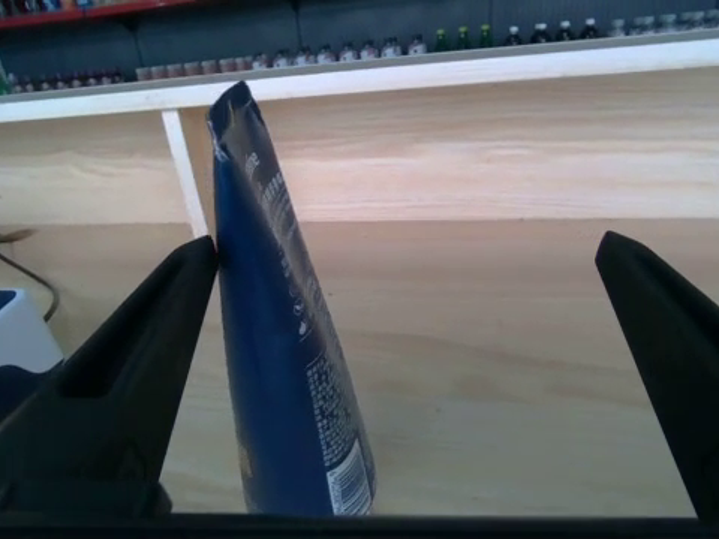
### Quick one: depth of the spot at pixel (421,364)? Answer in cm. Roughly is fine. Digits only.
30

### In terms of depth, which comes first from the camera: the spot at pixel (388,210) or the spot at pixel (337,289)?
spot at pixel (337,289)

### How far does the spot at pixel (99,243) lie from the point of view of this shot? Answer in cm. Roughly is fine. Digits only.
57

